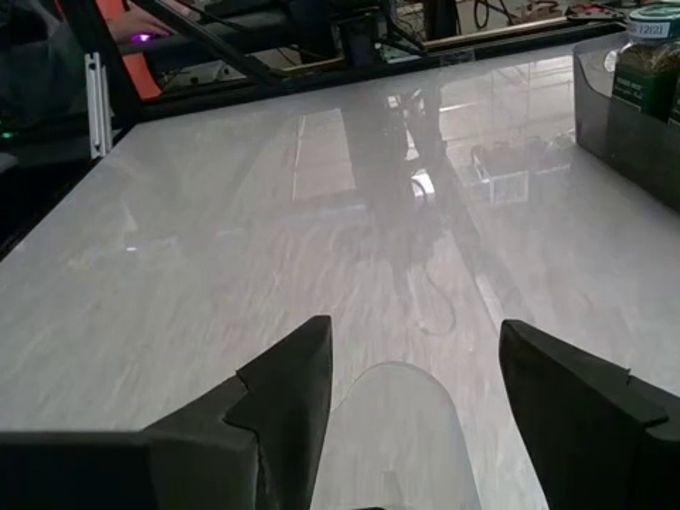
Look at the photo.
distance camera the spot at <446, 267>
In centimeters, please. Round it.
29 cm.
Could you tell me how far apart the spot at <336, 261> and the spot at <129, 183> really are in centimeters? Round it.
29 cm.
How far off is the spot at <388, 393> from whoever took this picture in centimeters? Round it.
23 cm.
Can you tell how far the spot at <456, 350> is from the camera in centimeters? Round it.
24 cm.
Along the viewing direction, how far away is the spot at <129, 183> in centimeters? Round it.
49 cm.
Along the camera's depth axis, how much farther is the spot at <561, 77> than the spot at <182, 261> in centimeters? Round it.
15 cm.
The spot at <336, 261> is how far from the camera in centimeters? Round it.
32 cm.
